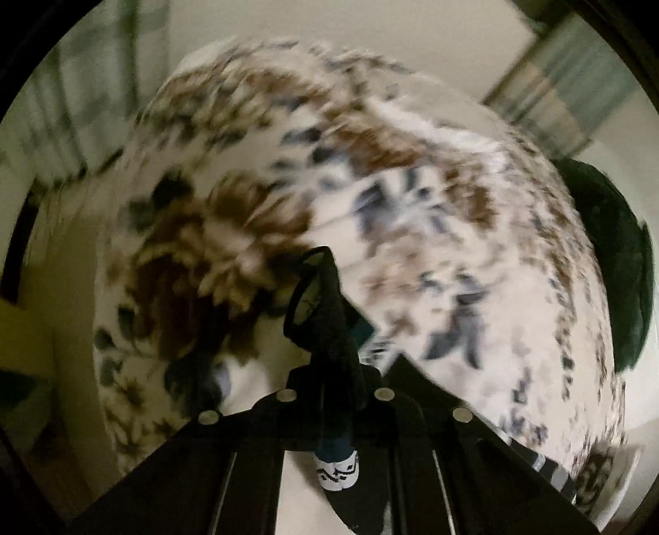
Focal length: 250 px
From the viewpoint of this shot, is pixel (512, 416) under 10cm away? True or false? False.
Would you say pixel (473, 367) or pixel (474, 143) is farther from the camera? pixel (474, 143)
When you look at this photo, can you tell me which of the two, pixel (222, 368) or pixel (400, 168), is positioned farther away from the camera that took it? pixel (400, 168)
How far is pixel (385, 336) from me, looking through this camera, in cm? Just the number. 18.9
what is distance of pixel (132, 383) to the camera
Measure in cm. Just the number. 14.5
